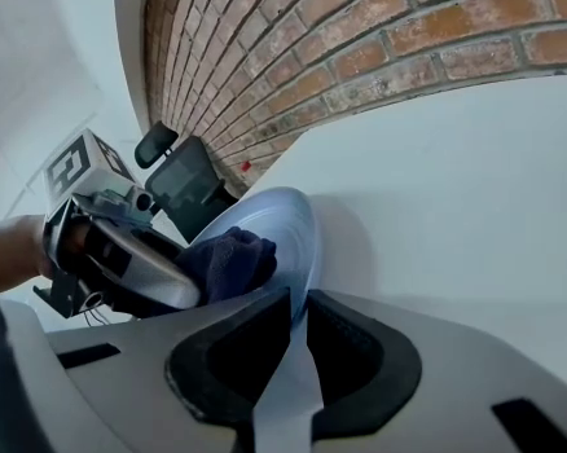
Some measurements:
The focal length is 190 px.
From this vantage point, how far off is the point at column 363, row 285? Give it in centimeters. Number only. 14.6
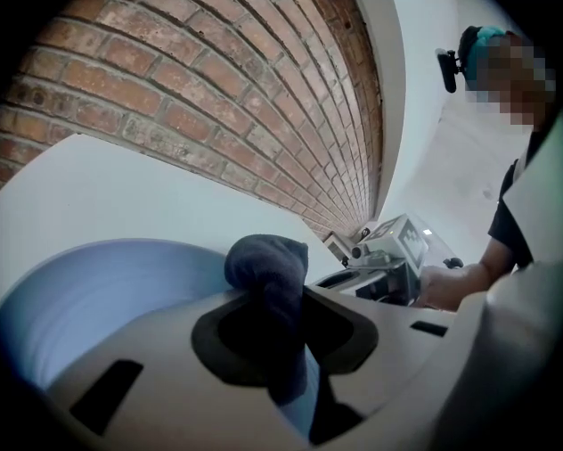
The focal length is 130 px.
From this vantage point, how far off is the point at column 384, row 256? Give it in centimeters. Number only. 14.7
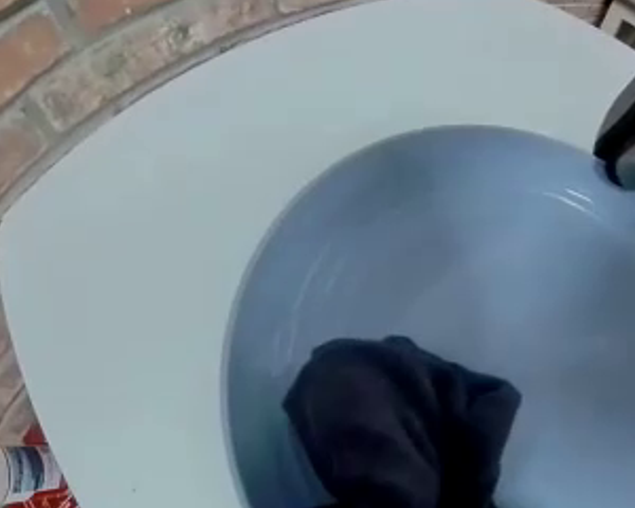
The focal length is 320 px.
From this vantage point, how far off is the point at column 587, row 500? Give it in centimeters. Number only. 7.7
